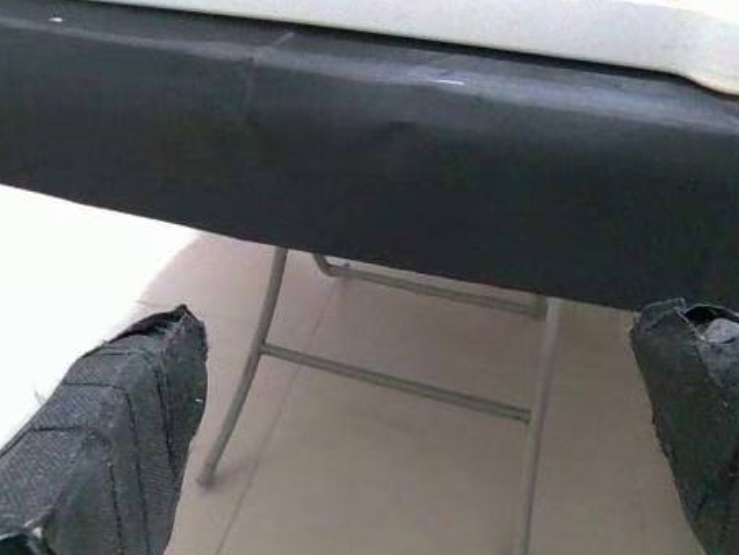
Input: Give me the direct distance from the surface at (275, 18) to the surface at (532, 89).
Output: 14.5 cm
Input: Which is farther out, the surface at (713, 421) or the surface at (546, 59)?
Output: The surface at (546, 59)
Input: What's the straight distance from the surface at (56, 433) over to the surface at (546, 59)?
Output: 29.6 cm
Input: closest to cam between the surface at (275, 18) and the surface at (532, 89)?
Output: The surface at (532, 89)
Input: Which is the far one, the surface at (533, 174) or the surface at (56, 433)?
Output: The surface at (533, 174)
